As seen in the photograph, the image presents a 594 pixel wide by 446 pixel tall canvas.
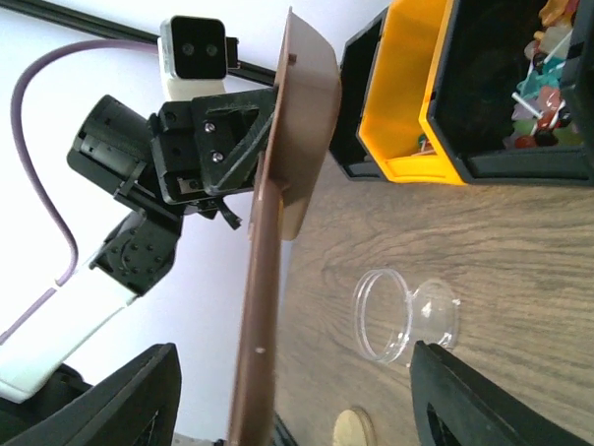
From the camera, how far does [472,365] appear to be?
0.31m

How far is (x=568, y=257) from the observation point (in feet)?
0.82

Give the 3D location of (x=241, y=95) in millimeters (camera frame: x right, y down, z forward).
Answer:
(-35, -79, 239)

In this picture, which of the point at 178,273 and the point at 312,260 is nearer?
the point at 312,260

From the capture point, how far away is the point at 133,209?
0.34 m

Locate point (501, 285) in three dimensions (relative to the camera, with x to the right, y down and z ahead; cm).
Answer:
(15.7, 4.8, 29.7)

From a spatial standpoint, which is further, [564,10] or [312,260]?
[312,260]

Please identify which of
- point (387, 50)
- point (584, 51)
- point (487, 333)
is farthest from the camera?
point (387, 50)

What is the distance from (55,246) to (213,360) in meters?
0.41

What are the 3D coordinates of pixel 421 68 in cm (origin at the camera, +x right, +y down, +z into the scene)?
(13.4, -16.6, 41.4)

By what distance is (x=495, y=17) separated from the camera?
297 mm

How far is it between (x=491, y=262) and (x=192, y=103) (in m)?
0.26

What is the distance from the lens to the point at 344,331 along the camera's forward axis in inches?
21.04

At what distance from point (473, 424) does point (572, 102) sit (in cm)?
18.5

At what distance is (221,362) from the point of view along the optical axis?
0.85m

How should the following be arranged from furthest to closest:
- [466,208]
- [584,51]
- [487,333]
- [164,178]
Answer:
1. [466,208]
2. [487,333]
3. [164,178]
4. [584,51]

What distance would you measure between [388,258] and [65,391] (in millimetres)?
406

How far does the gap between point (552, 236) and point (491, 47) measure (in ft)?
0.50

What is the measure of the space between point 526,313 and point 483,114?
15.4 centimetres

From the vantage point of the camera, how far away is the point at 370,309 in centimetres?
47.7

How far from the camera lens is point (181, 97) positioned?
0.28m

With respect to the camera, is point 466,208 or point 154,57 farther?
point 154,57

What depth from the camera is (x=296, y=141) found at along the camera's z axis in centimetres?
14.3
